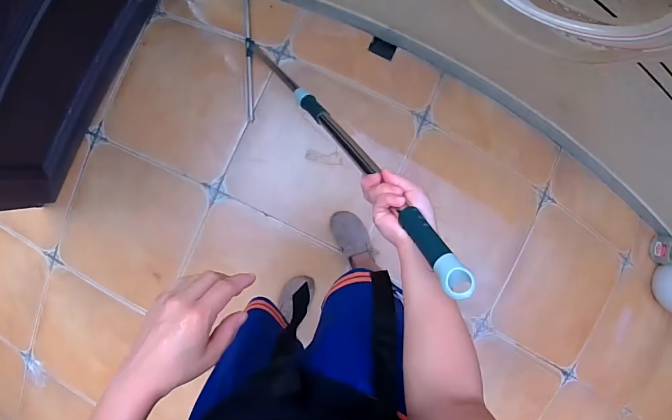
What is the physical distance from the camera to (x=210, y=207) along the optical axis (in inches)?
50.35

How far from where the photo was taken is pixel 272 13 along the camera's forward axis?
1.261m

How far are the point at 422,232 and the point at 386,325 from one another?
0.136 metres

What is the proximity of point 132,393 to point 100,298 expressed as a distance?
3.611 feet

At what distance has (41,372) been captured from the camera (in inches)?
48.56

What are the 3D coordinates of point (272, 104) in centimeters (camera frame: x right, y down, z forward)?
(-19.2, -34.1, 127.2)

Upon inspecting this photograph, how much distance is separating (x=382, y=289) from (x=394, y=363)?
0.168 m

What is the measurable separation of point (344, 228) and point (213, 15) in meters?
0.834

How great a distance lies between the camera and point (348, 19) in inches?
48.54

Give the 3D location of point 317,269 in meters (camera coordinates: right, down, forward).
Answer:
(-0.058, 0.187, 1.287)

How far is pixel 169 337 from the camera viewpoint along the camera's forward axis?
1.016ft

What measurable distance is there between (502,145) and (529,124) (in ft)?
0.477

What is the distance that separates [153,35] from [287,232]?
83.2 centimetres

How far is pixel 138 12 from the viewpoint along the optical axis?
1143 mm

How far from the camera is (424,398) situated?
37.4cm

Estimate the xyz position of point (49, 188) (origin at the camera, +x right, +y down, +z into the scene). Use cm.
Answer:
(-96.5, -10.0, 115.3)

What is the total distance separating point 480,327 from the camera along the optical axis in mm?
1299

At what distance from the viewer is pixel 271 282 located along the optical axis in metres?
1.284
